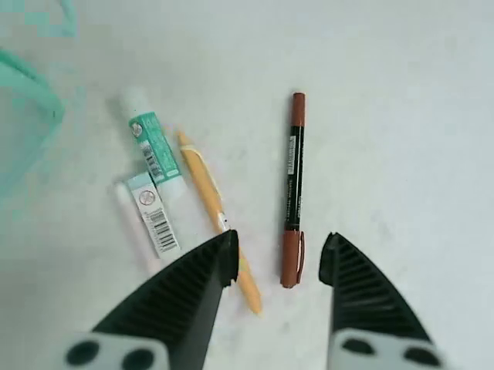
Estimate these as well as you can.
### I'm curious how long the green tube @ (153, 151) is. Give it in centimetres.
9 cm.

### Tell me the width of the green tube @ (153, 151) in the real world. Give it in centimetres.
2 cm.

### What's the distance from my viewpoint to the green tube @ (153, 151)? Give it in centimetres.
25 cm.

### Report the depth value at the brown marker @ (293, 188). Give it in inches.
10 in.

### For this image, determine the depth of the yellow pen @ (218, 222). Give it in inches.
10 in.

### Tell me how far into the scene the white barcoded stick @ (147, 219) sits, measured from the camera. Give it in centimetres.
26 cm.

